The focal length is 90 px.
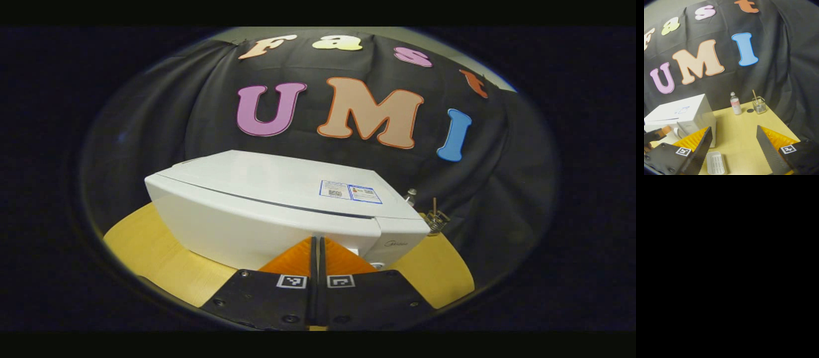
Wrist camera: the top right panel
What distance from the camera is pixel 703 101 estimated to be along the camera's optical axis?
48.7 centimetres

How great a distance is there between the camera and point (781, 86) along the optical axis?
744mm

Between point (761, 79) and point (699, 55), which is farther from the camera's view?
point (761, 79)

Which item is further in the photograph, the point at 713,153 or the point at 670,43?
the point at 670,43

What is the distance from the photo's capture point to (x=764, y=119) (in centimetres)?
49.2

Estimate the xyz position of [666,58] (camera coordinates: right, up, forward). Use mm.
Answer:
(-572, 299, 606)

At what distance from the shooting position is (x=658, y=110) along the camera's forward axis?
45.6 cm

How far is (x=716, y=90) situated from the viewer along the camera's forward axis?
71.6 centimetres

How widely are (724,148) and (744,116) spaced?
293 millimetres

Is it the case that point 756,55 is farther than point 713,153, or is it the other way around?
point 756,55

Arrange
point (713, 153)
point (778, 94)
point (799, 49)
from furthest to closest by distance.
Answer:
point (778, 94)
point (799, 49)
point (713, 153)

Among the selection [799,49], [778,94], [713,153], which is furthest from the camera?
[778,94]

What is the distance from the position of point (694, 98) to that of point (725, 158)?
40.4 cm

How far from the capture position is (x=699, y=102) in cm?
43.7

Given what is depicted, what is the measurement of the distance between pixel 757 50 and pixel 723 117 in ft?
2.12

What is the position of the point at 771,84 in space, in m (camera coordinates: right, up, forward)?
(0.343, 0.034, 0.729)

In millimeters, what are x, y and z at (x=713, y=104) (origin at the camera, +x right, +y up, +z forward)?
(-156, -165, 748)

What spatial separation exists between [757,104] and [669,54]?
2.787 ft

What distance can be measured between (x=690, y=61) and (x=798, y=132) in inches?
52.64

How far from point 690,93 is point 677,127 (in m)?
0.46

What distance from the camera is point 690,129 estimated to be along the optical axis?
0.947 feet

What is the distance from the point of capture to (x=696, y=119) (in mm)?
312

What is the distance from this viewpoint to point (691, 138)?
9.2cm
